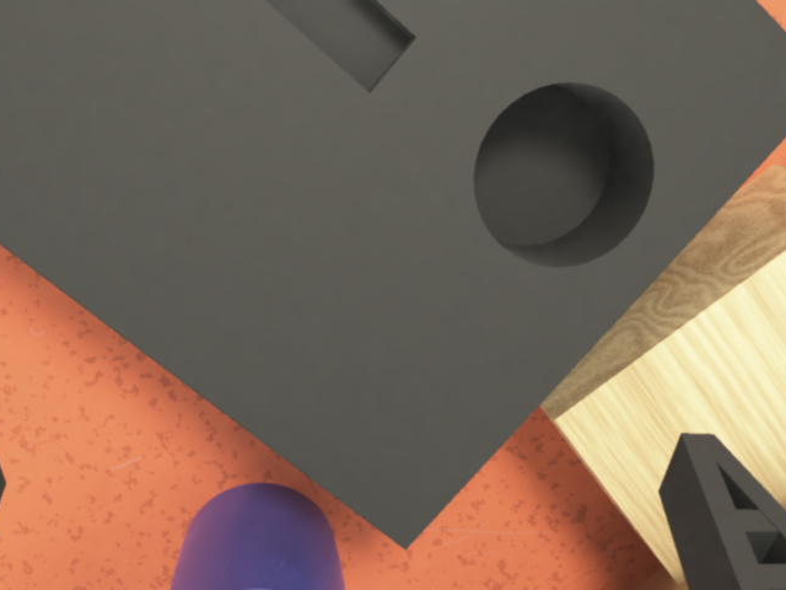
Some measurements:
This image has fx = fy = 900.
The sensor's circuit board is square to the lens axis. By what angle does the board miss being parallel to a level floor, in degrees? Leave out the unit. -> 16
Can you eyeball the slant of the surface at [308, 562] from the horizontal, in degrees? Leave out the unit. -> 90
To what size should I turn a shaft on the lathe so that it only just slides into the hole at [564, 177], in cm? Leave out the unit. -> 4
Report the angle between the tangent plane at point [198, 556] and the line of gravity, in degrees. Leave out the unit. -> 1
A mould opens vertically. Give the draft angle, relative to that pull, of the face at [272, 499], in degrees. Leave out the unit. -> 3
